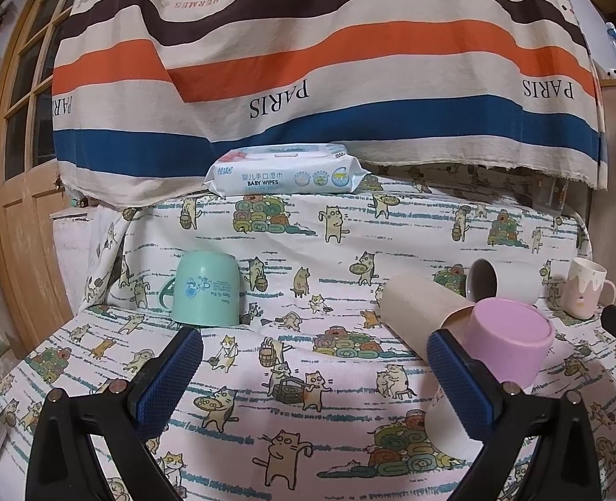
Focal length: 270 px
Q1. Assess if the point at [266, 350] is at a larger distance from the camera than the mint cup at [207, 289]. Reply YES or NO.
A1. NO

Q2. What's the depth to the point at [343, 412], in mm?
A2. about 188 mm

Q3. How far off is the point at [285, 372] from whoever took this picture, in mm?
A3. about 230 mm

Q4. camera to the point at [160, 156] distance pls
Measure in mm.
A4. about 321 mm

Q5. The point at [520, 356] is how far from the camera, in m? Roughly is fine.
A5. about 0.10 m

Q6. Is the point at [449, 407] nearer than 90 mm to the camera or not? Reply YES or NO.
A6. NO

